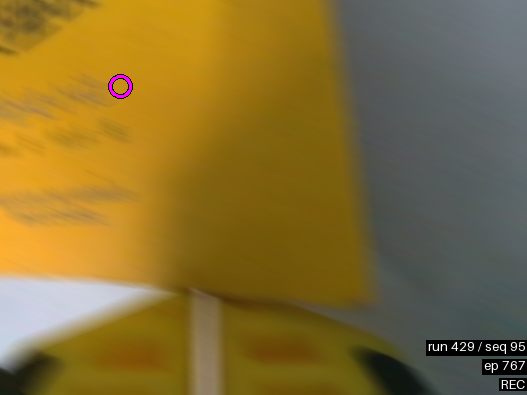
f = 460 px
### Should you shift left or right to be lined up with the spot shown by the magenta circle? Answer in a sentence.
Measured against the claw, the spot shown by the magenta circle lies left.

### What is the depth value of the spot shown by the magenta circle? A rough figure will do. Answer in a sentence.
Measured from the camera, the spot shown by the magenta circle is 4 inches away.

